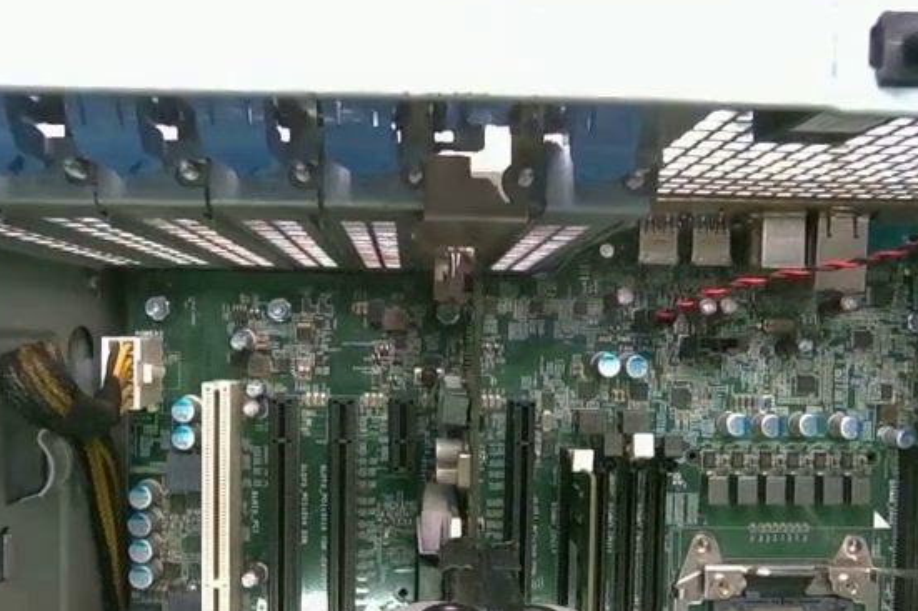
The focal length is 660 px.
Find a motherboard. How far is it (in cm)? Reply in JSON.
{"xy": [683, 460], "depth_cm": 23.2}
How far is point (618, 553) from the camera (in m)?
0.230
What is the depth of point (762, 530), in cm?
23.4
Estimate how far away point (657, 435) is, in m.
0.232
